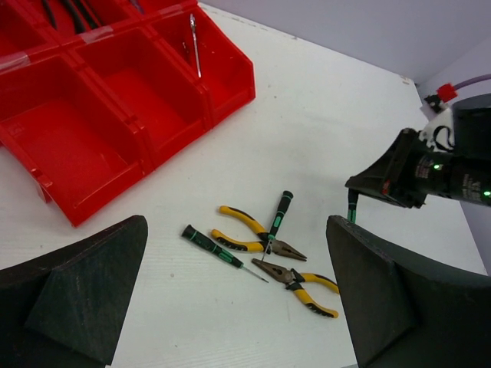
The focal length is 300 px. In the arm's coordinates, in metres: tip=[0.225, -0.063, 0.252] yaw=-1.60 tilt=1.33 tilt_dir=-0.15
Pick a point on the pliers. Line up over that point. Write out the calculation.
Pliers: at (255, 224)
Spot straight below the gripper: (149, 281)
Gap right in the picture ≈ 0.144 m
Gap up in the picture ≈ 0.090 m
Picture right, in the arm's axes = (cos(yaw), sin(yaw)) = (cos(-1.60), sin(-1.60)) = (-0.029, -1.000)
Picture up, in the arm's axes = (-sin(yaw), cos(yaw)) = (1.000, -0.029)
Move = gap right × picture right + gap up × picture up = 0.144 × (-0.029, -1.000) + 0.090 × (1.000, -0.029) = (0.086, -0.147) m
Target = tip + move = (0.225, -0.063) + (0.086, -0.147) = (0.311, -0.210) m
Length of the move = √(0.086² + (-0.147)²) = 0.170 m
Already lined up (within 0.02 m)? 0.170 ≥ 0.02, so no
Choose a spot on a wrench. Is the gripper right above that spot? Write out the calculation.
Wrench: at (193, 34)
Spot straight below the gripper: (149, 281)
Gap right in the picture ≈ 0.015 m
Gap up in the picture ≈ 0.390 m
Picture right, in the arm's axes = (cos(yaw), sin(yaw)) = (cos(-1.60), sin(-1.60)) = (-0.029, -1.000)
Picture up, in the arm's axes = (-sin(yaw), cos(yaw)) = (1.000, -0.029)
Move = gap right × picture right + gap up × picture up = 0.015 × (-0.029, -1.000) + 0.390 × (1.000, -0.029) = (0.390, -0.026) m
Target = tip + move = (0.225, -0.063) + (0.390, -0.026) = (0.615, -0.089) m
Length of the move = √(0.390² + (-0.026)²) = 0.391 m
Lined up (within 0.02 m)? 0.391 ≥ 0.02, so no
